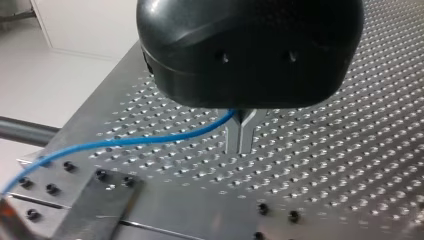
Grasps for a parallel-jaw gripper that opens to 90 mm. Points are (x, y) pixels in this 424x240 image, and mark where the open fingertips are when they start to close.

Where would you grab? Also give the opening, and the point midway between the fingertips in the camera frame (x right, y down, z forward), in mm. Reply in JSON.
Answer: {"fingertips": [[124, 163], [132, 130]], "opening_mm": 50, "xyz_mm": [-101, 20, 352]}

